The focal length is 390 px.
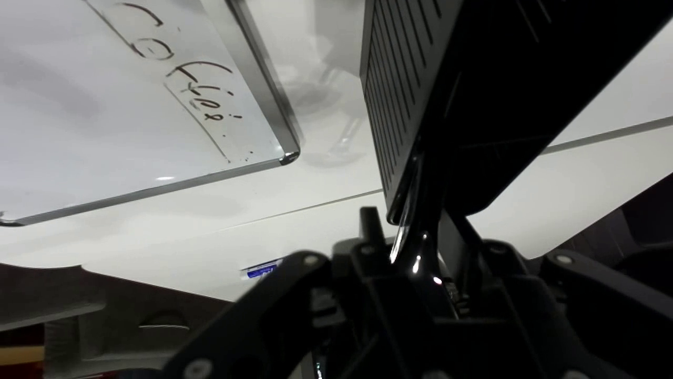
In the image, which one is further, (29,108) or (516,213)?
(516,213)

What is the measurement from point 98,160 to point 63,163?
0.023m

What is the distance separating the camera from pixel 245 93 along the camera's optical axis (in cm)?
24.3

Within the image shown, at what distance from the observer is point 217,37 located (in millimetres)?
200

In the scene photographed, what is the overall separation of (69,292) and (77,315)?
0.096 meters

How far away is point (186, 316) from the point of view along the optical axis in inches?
62.38

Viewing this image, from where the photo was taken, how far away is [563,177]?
0.528 meters

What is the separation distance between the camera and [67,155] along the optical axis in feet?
0.878

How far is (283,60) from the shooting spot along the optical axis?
226 mm

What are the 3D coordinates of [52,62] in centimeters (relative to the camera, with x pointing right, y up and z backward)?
(-14.6, 6.5, -19.6)

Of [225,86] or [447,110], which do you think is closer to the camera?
[447,110]

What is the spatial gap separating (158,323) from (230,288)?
0.885 meters

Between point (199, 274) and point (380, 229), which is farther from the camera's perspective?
point (199, 274)

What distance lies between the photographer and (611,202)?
70.8cm

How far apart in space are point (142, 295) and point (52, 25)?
4.740 feet

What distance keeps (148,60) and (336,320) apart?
17.1cm

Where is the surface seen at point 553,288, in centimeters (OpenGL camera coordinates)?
(6.4, -2.9, -11.6)

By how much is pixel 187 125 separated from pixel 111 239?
0.243m

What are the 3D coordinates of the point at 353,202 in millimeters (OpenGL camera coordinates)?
(16, -15, -463)

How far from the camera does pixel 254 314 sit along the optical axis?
95 mm

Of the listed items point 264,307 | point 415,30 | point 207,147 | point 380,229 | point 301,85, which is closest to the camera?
point 264,307

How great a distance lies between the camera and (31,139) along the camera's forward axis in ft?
0.807

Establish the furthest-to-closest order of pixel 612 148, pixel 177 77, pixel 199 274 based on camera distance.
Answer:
pixel 199 274, pixel 612 148, pixel 177 77
